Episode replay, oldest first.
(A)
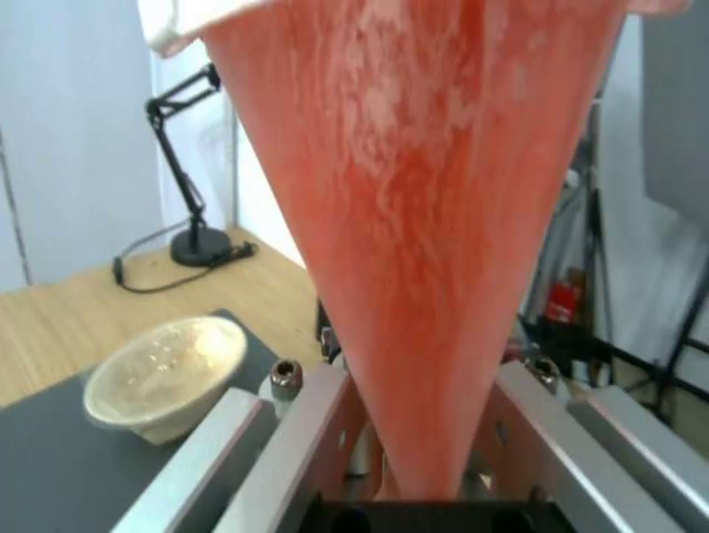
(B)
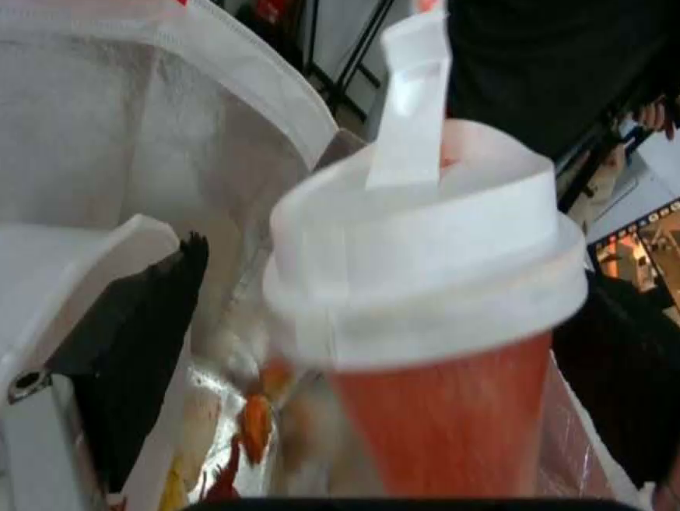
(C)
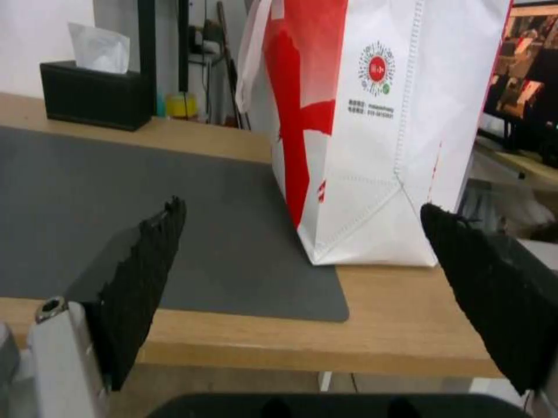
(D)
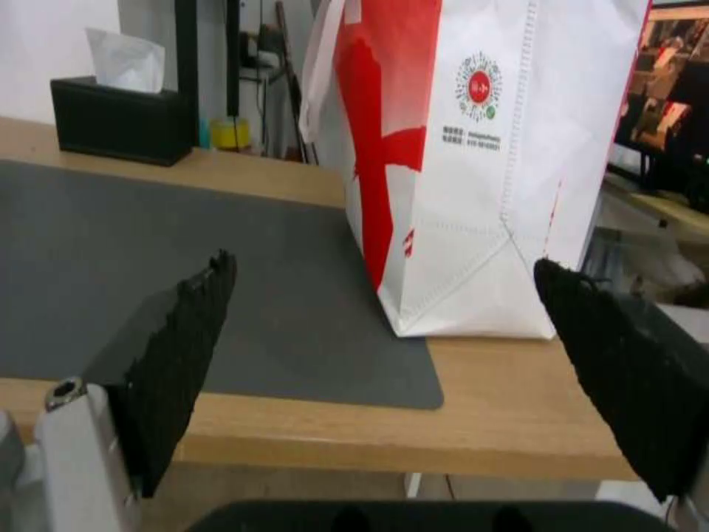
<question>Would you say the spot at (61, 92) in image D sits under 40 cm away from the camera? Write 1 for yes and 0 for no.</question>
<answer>0</answer>
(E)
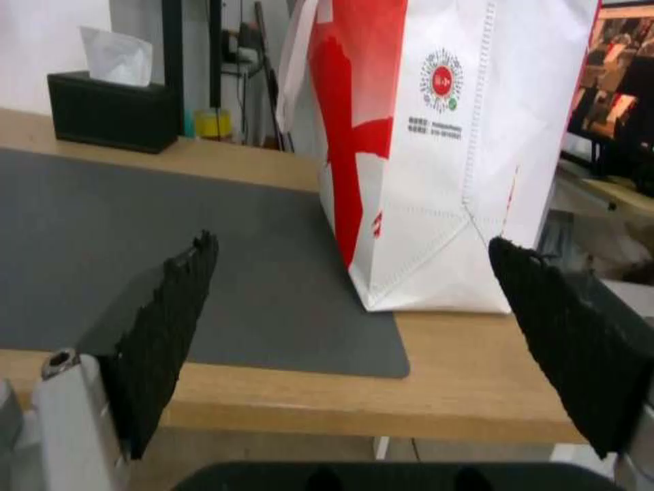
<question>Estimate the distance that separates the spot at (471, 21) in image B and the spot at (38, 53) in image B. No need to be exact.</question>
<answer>about 68 cm</answer>
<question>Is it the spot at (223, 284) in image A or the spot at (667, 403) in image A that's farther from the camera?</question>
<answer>the spot at (667, 403) in image A</answer>
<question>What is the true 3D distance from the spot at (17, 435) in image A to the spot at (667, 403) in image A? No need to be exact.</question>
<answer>about 240 cm</answer>
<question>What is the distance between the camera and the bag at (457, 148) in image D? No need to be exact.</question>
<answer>about 33 cm</answer>
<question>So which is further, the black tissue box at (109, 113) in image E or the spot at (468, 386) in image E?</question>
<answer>the black tissue box at (109, 113) in image E</answer>
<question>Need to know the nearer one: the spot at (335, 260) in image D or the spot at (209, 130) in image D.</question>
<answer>the spot at (335, 260) in image D</answer>
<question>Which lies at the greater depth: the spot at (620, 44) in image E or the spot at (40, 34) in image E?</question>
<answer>the spot at (620, 44) in image E</answer>
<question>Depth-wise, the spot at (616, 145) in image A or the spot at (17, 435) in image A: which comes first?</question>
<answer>the spot at (17, 435) in image A</answer>
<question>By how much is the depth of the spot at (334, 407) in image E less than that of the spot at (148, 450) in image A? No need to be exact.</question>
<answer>19 cm</answer>
